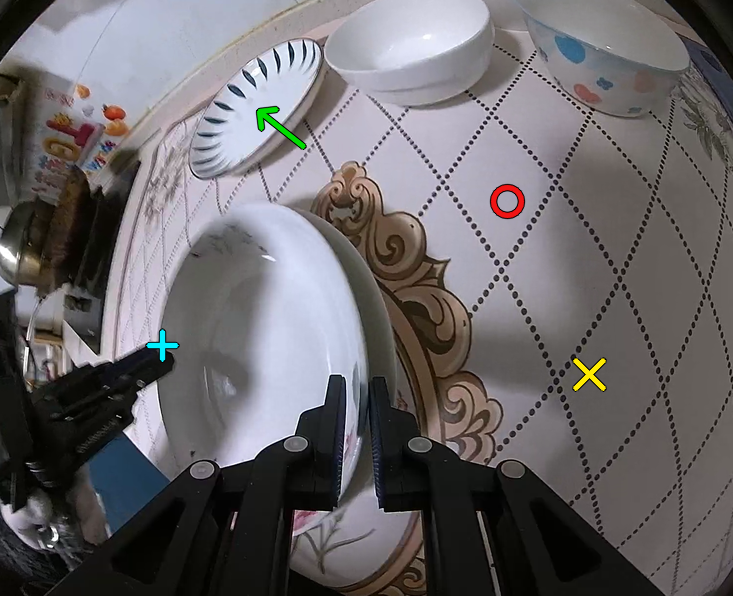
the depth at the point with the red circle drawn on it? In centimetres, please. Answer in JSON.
{"estimate_cm": 14.8}

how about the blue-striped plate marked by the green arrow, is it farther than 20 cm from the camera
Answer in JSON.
{"estimate": true}

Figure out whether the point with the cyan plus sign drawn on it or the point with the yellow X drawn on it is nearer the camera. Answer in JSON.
{"estimate": "point with the yellow X drawn on it"}

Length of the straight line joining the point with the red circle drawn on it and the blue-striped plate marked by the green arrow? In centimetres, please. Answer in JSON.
{"estimate_cm": 26.8}

